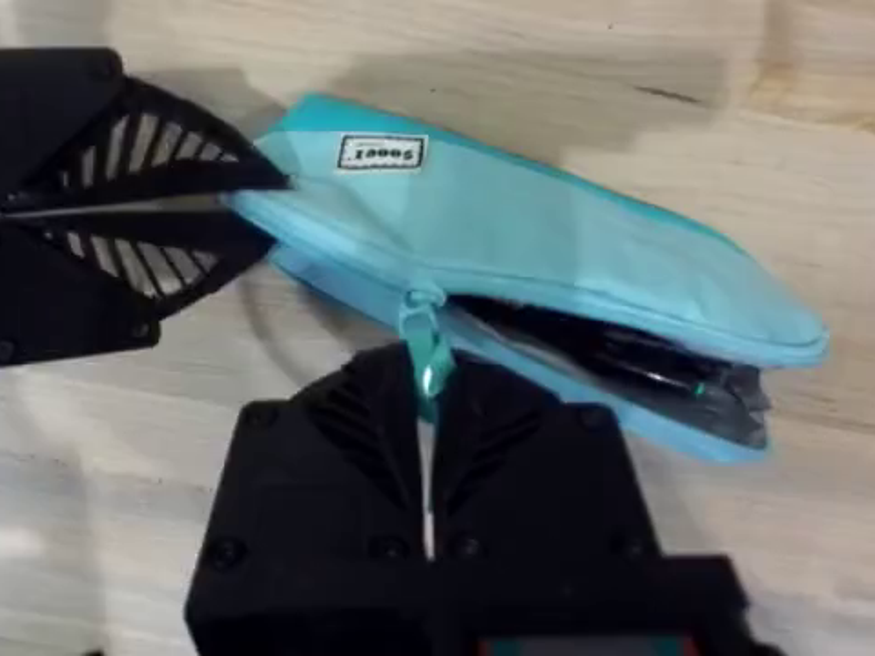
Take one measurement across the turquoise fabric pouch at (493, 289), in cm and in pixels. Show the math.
Real size ≈ 21.3 cm
Edge pixels: (229, 196), (758, 383)
Size in pixels = √((758 - 229)² + (383 - 196)²) = 561 px
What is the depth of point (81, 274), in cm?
19.1
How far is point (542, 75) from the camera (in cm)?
29.0
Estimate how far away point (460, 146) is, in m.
0.263
